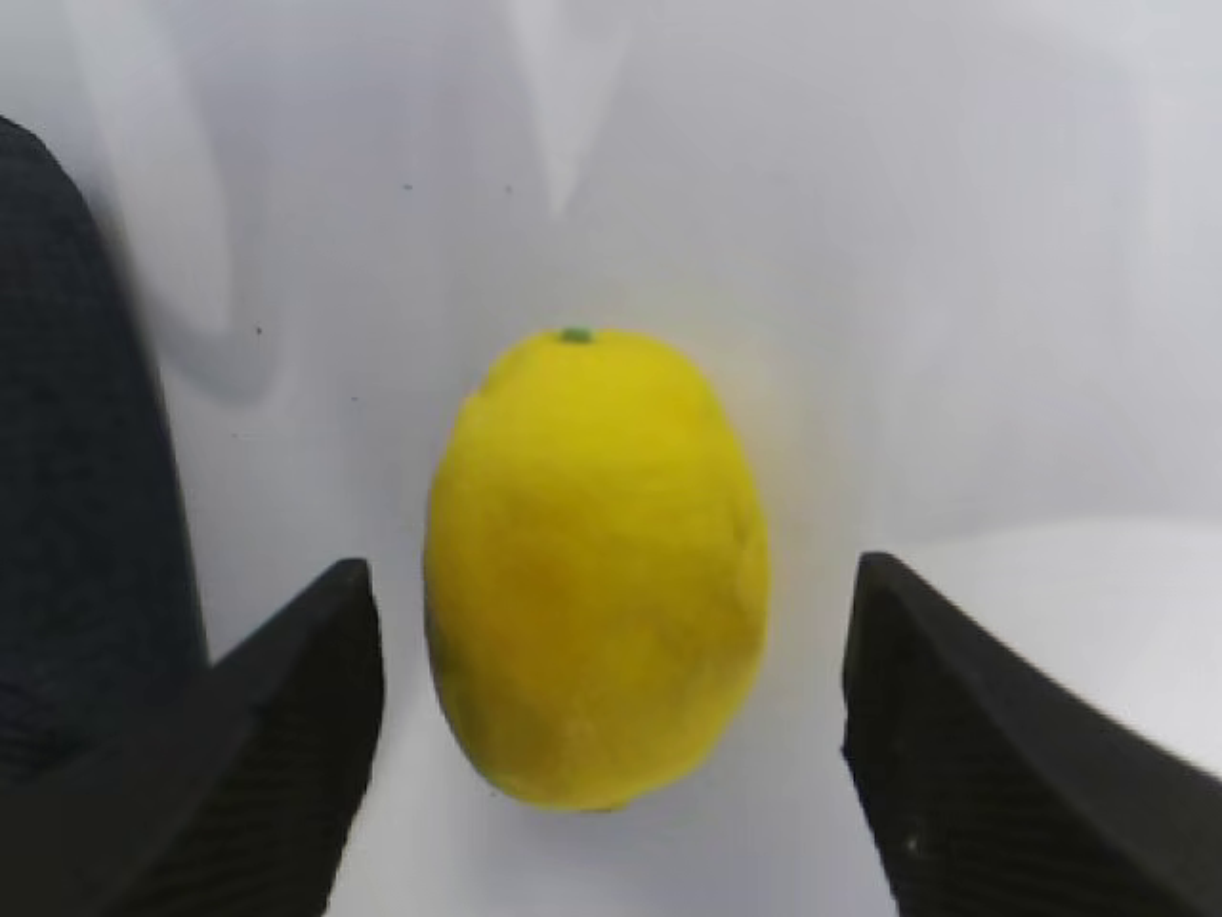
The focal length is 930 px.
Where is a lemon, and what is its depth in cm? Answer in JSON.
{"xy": [596, 549], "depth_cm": 11.3}
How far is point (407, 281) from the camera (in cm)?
17.4
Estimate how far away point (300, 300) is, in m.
0.186
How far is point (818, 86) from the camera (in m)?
0.137
